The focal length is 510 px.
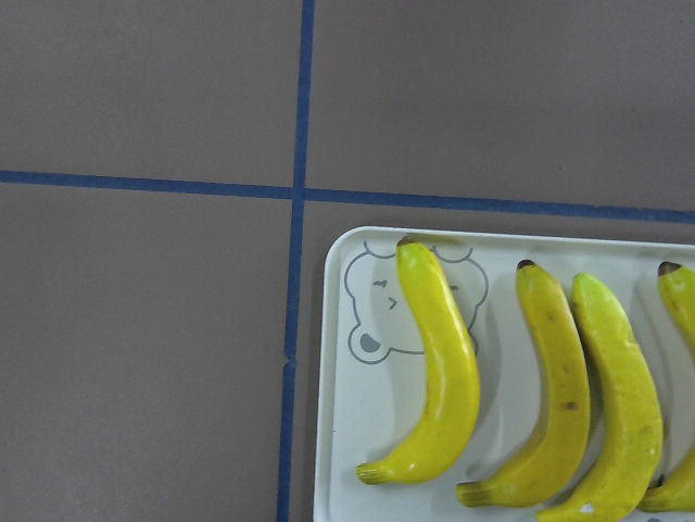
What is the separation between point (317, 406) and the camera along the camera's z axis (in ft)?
1.206

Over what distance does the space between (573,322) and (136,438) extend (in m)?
0.309

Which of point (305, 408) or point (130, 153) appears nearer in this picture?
point (130, 153)

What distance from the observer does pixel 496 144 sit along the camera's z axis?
36.5cm

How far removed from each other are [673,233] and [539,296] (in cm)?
14.4

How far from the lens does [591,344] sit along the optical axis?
32.5 cm

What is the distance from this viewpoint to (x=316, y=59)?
34.6cm

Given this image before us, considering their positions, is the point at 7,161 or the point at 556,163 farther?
the point at 556,163

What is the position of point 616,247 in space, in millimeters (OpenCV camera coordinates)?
(188, -12, 353)

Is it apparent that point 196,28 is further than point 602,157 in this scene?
No

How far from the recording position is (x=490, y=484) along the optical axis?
330 millimetres

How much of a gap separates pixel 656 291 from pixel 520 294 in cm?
10.0

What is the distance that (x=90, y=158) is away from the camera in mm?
336

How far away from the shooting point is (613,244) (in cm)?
35.3

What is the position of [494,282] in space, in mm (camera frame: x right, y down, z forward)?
(102, 13, 353)

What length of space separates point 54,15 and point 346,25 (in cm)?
19.1

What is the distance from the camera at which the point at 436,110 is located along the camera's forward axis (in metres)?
0.359

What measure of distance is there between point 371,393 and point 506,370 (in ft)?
0.311

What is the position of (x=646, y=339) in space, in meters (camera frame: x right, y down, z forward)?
(0.206, 0.052, 0.347)

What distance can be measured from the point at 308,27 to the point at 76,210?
0.654 ft

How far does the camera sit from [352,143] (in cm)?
35.4
